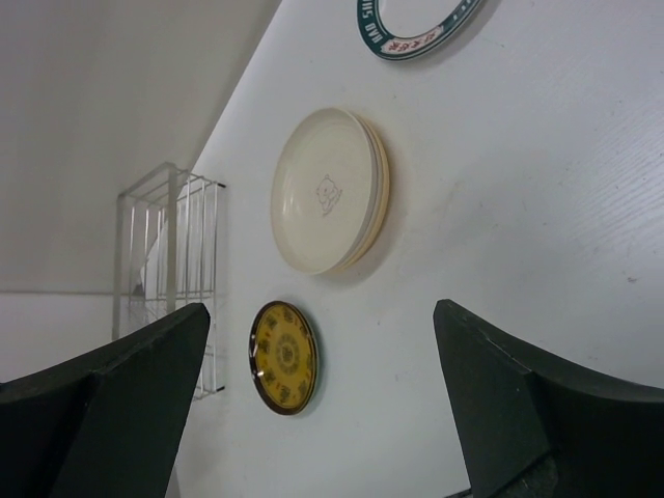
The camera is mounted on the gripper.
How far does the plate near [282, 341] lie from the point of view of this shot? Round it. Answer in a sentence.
It's roughly 57 cm from the lens.

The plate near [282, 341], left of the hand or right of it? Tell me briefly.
The plate near [282, 341]? left.

